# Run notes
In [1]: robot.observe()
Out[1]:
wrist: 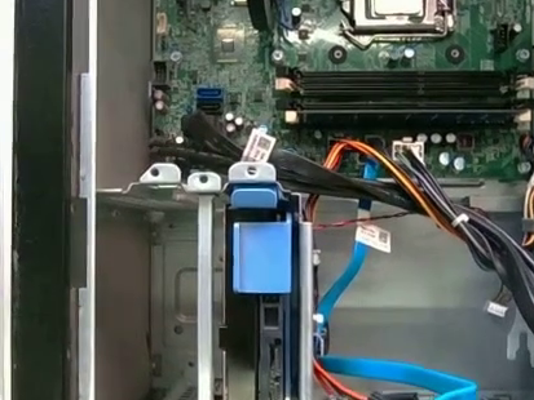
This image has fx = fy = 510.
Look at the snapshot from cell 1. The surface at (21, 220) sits 6.9 in from the camera.
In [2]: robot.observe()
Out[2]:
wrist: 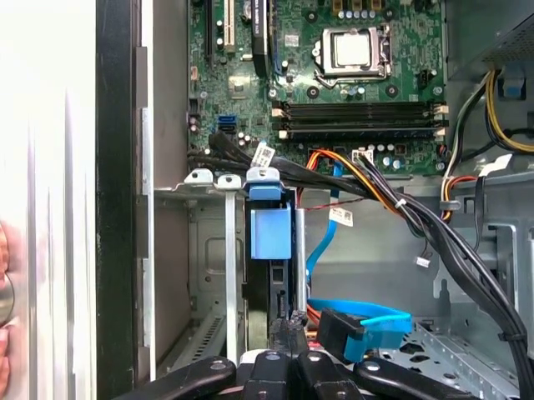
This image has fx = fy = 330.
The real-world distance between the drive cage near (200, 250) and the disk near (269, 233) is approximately 6.7 in.
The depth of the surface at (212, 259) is 12.9 in.
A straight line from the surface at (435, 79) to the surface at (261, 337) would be 11.2 in long.
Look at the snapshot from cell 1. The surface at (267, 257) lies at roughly 7.4 in from the camera.
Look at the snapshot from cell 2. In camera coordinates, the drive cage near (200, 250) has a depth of 12.9 in.
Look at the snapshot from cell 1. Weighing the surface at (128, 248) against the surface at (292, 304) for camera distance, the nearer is the surface at (292, 304).
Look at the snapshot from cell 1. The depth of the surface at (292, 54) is 13.2 in.
